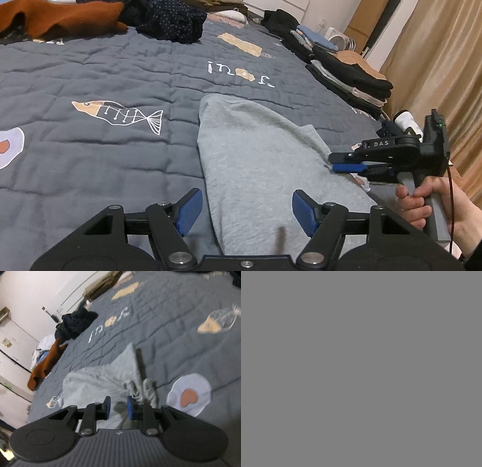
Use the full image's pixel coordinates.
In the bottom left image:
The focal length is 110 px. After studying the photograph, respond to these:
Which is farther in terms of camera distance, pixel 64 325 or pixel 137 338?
pixel 64 325

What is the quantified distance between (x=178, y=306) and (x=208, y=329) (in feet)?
0.404

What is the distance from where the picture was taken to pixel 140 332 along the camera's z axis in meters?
0.266

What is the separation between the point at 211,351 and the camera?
127mm

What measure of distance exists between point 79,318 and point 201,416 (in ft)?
2.088

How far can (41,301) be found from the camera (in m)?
1.319

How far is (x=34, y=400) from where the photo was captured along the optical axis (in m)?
0.598

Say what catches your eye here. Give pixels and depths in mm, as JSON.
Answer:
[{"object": "garment", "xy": [98, 381], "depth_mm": 203}]

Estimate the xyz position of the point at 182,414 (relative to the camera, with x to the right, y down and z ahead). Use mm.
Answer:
(47, 32, 71)

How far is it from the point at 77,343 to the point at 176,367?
491 mm

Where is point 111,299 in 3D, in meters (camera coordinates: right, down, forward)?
(-0.051, -0.490, 0.641)

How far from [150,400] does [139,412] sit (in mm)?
65

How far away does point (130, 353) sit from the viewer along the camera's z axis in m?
0.207

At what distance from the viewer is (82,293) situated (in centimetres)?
129.0

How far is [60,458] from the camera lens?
0.111 ft

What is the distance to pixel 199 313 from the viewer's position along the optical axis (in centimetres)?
17.0

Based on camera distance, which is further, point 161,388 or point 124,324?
point 124,324

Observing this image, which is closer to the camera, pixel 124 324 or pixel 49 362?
pixel 124 324
